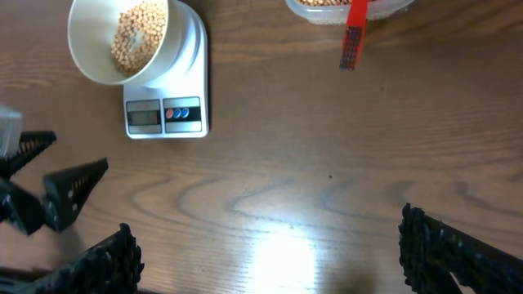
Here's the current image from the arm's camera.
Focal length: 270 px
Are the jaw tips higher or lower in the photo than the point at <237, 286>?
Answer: In the photo, the jaw tips appear higher than the point at <237, 286>.
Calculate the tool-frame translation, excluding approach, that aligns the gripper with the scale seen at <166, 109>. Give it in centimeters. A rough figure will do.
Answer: Move the gripper 15 cm left and 5 cm down.
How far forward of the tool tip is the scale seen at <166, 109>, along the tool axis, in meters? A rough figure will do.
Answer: About 0.34 m, forward only.
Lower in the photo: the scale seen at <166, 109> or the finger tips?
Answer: The finger tips are lower in the photo.
